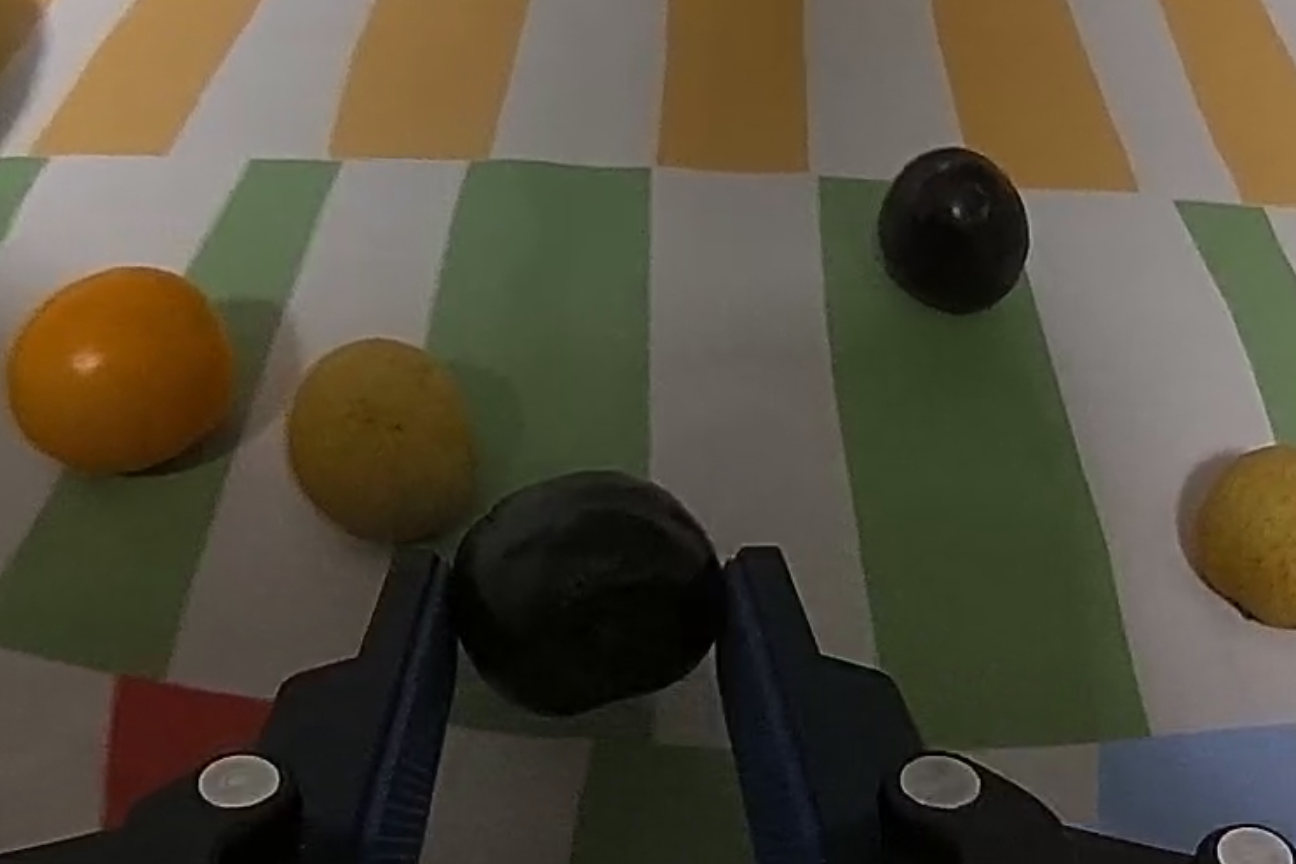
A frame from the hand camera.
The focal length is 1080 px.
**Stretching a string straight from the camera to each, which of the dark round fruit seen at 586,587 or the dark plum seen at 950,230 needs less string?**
The dark round fruit

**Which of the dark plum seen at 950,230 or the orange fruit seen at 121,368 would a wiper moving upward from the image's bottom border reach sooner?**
The orange fruit

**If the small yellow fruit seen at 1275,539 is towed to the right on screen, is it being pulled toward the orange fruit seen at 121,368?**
No

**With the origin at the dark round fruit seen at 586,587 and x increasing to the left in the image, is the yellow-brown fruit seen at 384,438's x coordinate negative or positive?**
Positive

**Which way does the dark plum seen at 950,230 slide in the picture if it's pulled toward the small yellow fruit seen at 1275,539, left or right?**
Right

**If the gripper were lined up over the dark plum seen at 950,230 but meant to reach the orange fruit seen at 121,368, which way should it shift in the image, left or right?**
Left

